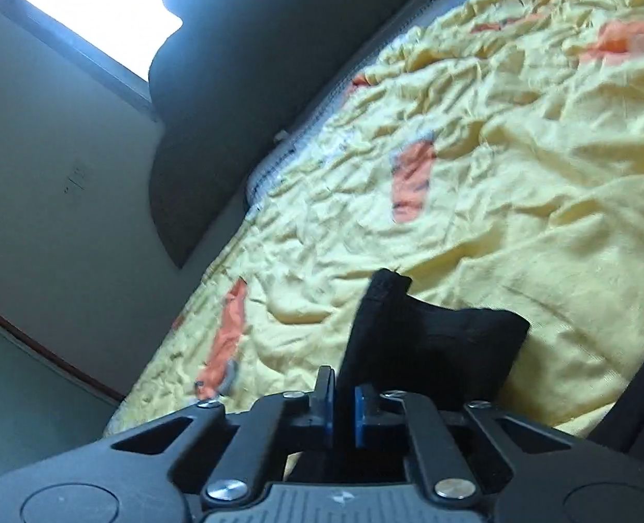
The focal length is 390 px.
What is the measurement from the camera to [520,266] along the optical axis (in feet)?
0.455

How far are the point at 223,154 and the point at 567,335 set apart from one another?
1283 mm

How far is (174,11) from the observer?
3.420 ft

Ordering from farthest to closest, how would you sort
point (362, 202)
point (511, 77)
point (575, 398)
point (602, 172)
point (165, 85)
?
point (165, 85) → point (362, 202) → point (511, 77) → point (602, 172) → point (575, 398)

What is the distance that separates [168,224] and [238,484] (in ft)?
4.520

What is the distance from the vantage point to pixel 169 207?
128.9cm

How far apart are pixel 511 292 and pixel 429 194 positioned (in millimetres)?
105

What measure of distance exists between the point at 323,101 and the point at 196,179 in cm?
52.1

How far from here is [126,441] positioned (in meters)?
0.063

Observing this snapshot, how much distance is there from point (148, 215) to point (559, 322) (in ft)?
4.634

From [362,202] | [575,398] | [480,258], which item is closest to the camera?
[575,398]

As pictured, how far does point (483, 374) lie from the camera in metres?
0.115

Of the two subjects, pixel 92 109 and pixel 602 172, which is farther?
pixel 92 109

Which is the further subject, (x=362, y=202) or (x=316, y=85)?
(x=316, y=85)

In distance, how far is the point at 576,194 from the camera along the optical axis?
13.0 centimetres

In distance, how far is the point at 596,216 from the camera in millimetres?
117

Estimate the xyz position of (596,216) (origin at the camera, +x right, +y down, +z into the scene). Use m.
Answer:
(0.101, -0.018, 0.117)

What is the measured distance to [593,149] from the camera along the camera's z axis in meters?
0.131

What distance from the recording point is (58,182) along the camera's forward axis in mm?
1189

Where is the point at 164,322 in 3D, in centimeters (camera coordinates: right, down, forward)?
(-63.6, 23.5, 145.2)

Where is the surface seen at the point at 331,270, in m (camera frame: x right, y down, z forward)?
(0.007, 0.007, 0.274)

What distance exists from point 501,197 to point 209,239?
1295 mm

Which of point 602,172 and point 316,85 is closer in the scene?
point 602,172
